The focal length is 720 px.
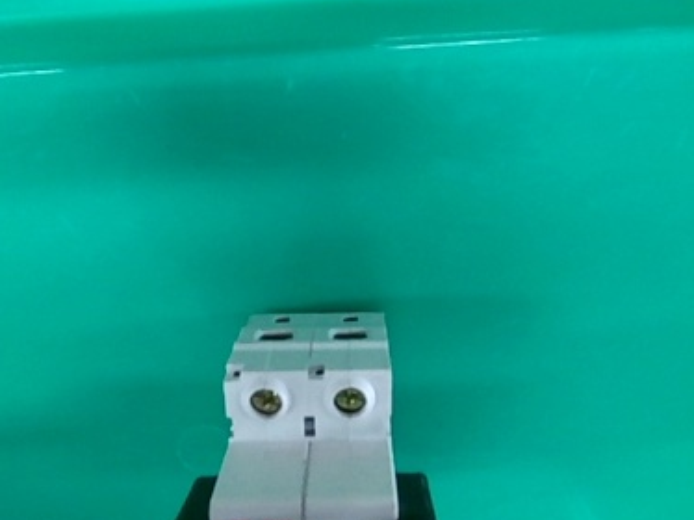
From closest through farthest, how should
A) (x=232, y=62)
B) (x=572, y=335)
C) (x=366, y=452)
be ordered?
(x=366, y=452) < (x=232, y=62) < (x=572, y=335)

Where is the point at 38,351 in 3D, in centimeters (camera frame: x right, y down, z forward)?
(-8.6, 2.5, 20.0)

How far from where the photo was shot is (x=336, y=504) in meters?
0.138

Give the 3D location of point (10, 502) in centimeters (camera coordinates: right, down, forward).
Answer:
(-10.0, 7.2, 21.4)

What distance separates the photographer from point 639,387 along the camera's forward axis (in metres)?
0.204

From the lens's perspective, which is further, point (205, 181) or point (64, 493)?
point (64, 493)

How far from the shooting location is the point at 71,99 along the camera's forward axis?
18.1 cm

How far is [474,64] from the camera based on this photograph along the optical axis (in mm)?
178

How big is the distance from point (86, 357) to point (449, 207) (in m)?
0.108

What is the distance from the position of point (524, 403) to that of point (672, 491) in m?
0.056

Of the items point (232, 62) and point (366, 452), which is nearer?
point (366, 452)

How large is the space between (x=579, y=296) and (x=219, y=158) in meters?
0.104

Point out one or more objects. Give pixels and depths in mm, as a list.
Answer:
- circuit breaker (310, 500): 140 mm

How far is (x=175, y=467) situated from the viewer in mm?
211

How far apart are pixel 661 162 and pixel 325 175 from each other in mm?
88

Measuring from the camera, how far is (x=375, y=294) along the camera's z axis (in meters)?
0.196

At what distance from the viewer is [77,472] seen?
211 millimetres

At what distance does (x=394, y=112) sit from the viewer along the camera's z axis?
182mm
